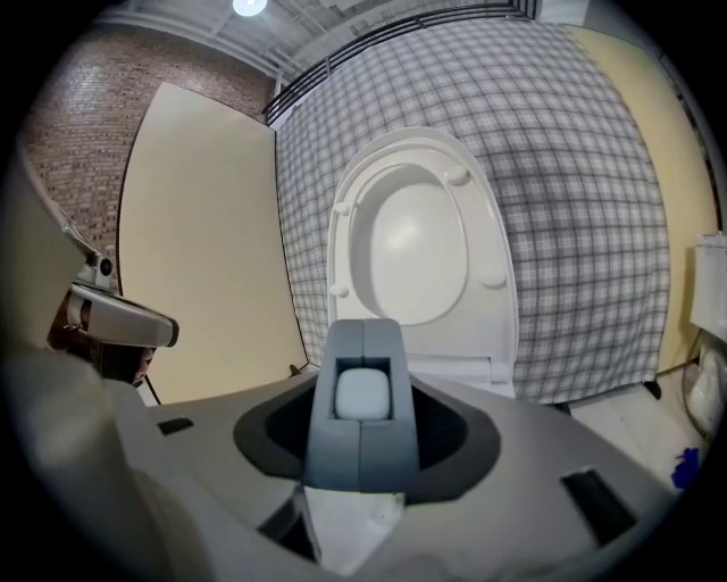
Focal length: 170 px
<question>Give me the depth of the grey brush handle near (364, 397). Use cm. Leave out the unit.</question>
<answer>6.2</answer>
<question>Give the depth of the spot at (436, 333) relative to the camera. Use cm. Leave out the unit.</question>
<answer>28.7</answer>
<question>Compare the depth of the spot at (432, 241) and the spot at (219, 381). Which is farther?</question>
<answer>spot at (219, 381)</answer>
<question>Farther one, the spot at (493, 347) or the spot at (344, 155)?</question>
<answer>spot at (344, 155)</answer>
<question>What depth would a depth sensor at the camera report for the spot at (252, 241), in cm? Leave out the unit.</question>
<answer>85.6</answer>
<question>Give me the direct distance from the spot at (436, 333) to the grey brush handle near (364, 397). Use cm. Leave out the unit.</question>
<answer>26.1</answer>
